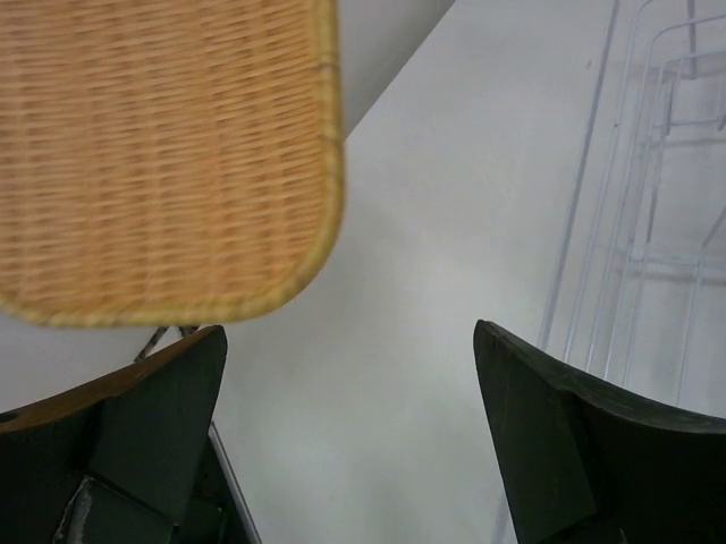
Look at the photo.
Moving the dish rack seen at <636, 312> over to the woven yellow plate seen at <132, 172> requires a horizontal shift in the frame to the left.
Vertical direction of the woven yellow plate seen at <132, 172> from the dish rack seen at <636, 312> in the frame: up
